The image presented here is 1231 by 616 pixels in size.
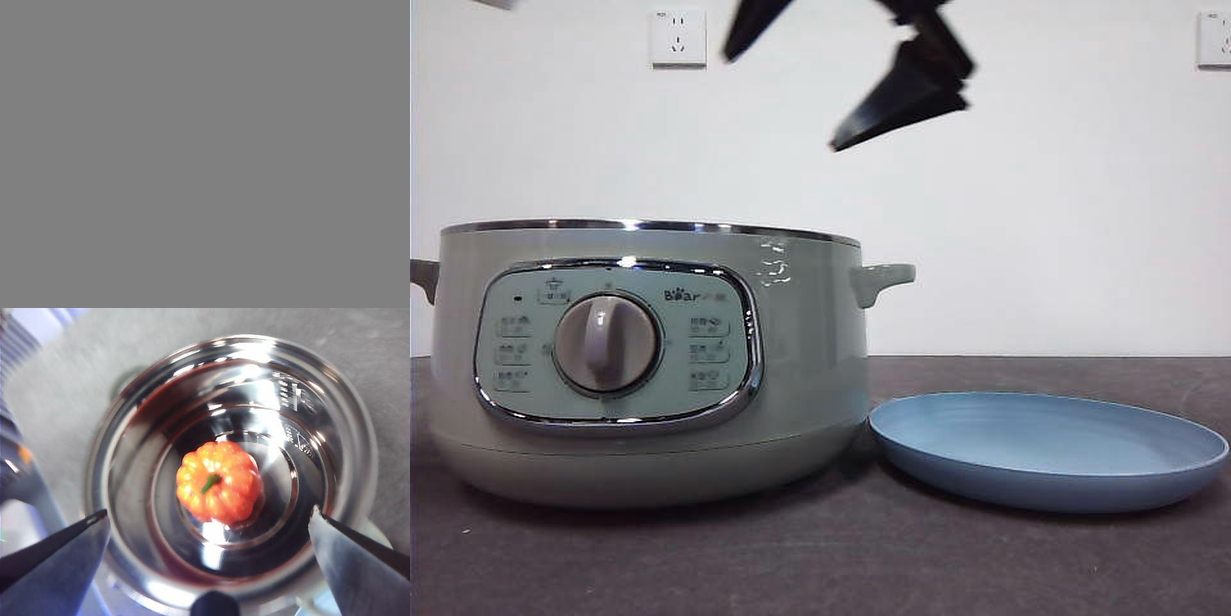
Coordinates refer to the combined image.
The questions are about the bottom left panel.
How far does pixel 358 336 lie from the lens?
0.394 meters

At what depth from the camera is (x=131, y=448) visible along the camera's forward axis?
0.984 feet

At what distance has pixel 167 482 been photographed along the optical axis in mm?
333

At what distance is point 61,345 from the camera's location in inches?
23.74

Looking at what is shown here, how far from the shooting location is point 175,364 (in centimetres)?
28.7

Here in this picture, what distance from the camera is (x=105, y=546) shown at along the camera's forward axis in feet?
0.340

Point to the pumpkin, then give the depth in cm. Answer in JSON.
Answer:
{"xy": [219, 482], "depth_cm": 25.2}

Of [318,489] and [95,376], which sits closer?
[318,489]

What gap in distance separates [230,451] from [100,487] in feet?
0.403

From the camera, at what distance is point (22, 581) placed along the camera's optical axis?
0.064m

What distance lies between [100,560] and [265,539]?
221 mm

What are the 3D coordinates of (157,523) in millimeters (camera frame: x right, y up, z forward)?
(-57, -67, 313)

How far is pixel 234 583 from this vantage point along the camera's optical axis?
198mm

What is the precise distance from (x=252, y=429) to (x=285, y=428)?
4.0 centimetres

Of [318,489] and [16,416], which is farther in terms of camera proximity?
[16,416]

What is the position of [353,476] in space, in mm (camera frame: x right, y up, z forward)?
(98, -11, 198)

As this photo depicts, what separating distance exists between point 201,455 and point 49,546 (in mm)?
191

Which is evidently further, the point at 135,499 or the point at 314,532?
the point at 135,499
